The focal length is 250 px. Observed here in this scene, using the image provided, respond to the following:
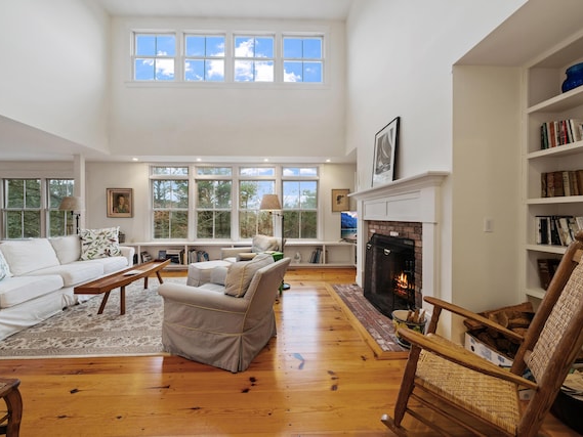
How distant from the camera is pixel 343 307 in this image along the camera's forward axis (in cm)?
313

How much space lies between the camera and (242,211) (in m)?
5.48

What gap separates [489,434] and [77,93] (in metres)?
6.06

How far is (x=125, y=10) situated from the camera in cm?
451

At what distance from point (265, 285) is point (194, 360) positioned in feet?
2.84

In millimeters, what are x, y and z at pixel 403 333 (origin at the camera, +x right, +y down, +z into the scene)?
(503, 520, 1161)

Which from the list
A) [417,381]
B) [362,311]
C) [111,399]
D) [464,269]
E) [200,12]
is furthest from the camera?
[200,12]

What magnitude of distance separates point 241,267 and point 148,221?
168 inches

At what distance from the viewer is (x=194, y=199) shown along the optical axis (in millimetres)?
5383

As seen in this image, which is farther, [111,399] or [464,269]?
[464,269]

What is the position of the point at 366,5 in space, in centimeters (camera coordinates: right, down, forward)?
(109, -313, 375)

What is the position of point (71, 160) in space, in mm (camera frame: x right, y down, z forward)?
(-4828, -1276, 5360)

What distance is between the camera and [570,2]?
1.44 meters

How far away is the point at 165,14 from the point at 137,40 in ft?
2.42

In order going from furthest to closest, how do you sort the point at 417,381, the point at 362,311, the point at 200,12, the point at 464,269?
the point at 200,12, the point at 362,311, the point at 464,269, the point at 417,381

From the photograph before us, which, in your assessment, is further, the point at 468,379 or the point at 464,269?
the point at 464,269

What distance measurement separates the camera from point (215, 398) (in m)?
1.63

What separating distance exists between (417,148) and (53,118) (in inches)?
187

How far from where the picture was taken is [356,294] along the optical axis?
3.63 metres

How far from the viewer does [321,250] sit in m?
5.42

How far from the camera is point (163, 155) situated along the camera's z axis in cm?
468

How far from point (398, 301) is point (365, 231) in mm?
1244

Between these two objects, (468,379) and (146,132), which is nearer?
(468,379)
